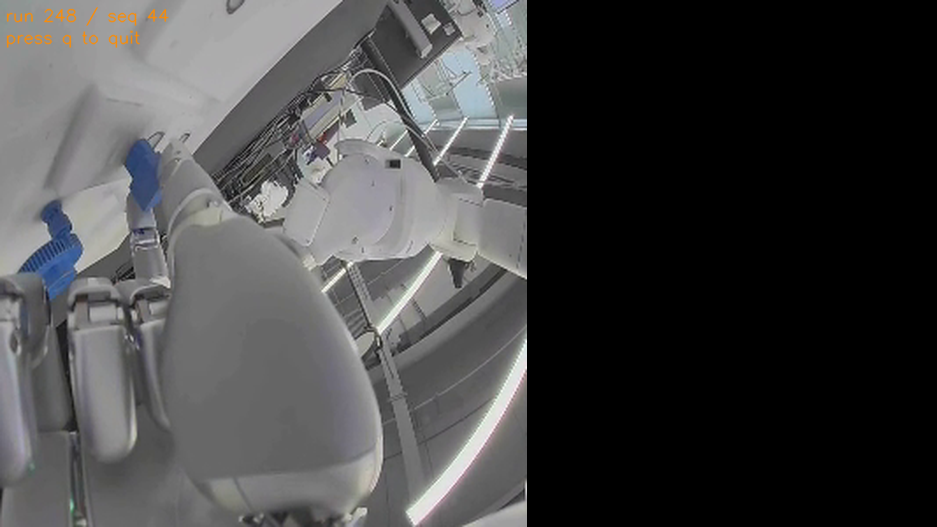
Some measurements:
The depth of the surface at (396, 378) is 261.1 centimetres.
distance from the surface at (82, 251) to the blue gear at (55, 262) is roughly 2.8 centimetres
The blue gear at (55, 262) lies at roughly 12.3 centimetres from the camera.
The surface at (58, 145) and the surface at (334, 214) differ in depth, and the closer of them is the surface at (58, 145).
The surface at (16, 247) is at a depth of 8.6 centimetres.
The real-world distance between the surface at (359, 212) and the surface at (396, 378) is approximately 306.5 centimetres.
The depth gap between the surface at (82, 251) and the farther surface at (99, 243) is 6.6 centimetres.
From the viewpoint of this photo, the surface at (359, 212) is 22.5 centimetres away.
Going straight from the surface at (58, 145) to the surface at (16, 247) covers 6.8 centimetres.
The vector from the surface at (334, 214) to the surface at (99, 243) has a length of 25.0 centimetres.
